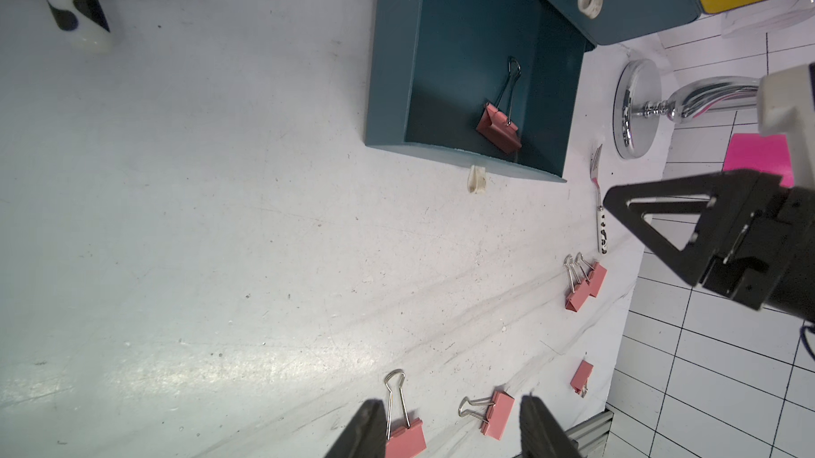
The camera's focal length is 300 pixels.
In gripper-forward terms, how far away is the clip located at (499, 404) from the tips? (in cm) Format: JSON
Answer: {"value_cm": 19.4}
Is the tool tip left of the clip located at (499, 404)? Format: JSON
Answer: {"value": true}
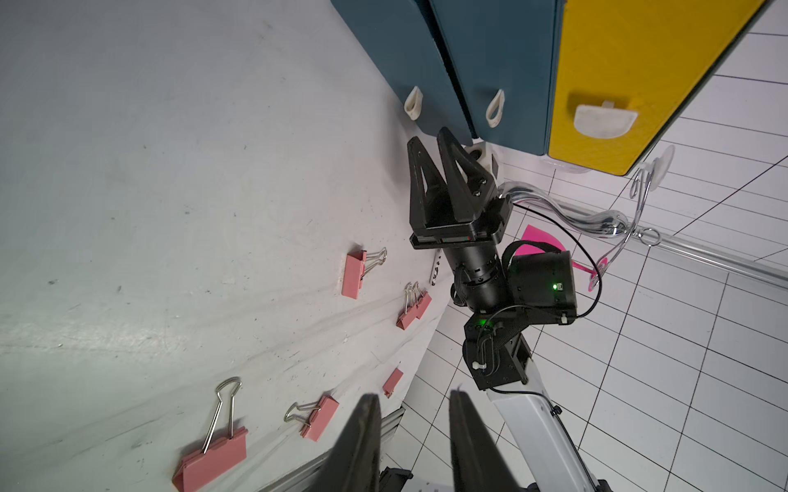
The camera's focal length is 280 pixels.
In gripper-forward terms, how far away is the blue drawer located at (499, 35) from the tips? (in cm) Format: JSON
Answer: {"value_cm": 13.6}
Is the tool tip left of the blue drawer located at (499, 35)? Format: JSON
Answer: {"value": true}
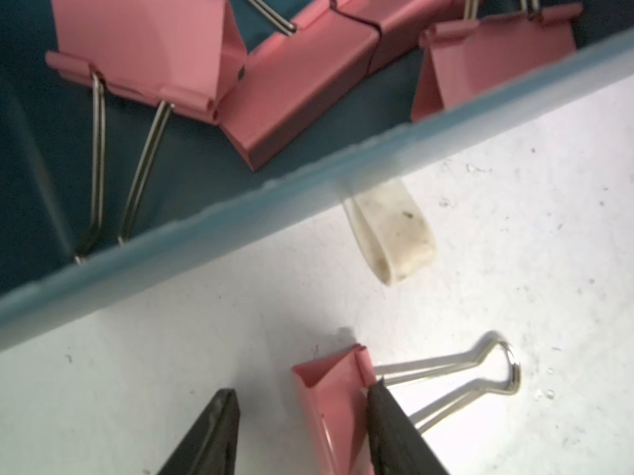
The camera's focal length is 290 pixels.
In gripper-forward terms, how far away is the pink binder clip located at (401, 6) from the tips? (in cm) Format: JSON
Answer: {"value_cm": 4.1}
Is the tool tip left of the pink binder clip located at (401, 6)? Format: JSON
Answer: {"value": true}
